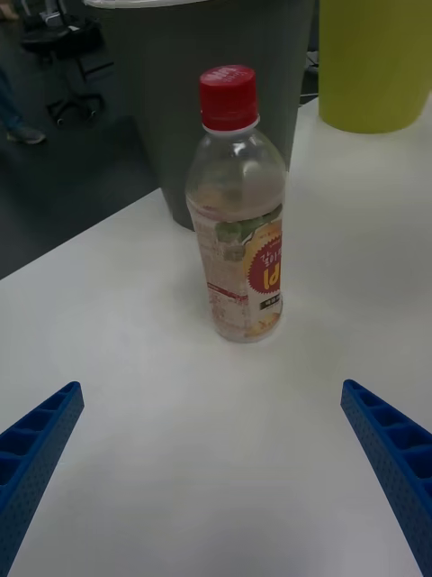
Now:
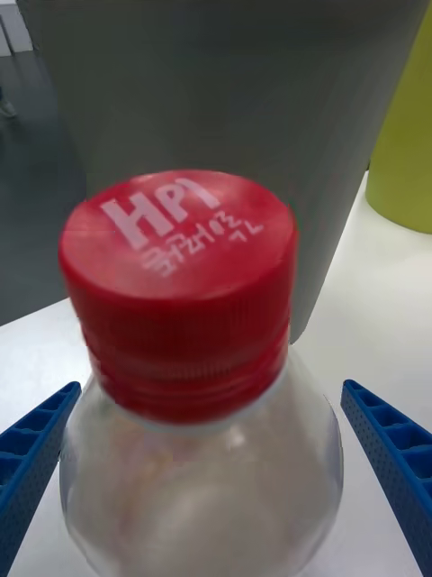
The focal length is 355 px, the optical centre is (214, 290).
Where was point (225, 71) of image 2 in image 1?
[216, 30]
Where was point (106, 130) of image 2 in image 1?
[154, 71]
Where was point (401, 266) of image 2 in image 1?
[346, 157]
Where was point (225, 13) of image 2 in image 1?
[214, 3]
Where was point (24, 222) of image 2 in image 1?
[15, 204]
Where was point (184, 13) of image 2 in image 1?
[196, 5]
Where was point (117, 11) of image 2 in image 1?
[164, 8]
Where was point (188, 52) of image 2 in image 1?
[198, 23]
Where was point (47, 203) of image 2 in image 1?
[32, 183]
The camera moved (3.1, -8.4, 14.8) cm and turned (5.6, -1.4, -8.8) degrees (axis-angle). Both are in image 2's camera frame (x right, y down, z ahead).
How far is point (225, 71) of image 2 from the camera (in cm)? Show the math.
Same point in image 1: (216, 30)
Lens distortion: small
Without the rotation = (216, 30) rotated by (-5.6, 1.4, 8.8) degrees = (259, 83)
Shift in x = 259 - 225 = 34 px
Pixels from centre = 259 - 214 = 45 px
Depth = (focal length × move right - pixels from centre × move ahead) / shift = (355 × 3.1 - 45 × 14.8) / 34 = (1100.5 - 666) / 34 = 434.5 / 34 = 12.8 cm
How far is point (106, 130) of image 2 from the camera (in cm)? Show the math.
Same point in image 1: (154, 71)
Lens distortion: small
Without the rotation = (154, 71) rotated by (-5.6, 1.4, 8.8) degrees = (195, 111)
Shift in x = 195 - 106 = 89 px
Pixels from centre = 195 - 214 = -19 px
Depth = (focal length × move right - pixels from centre × move ahead) / shift = (355 × 3.1 - (-19) × 14.8) / 89 = (1100.5 - (-281.2)) / 89 = 1381.7 / 89 = 15.5 cm
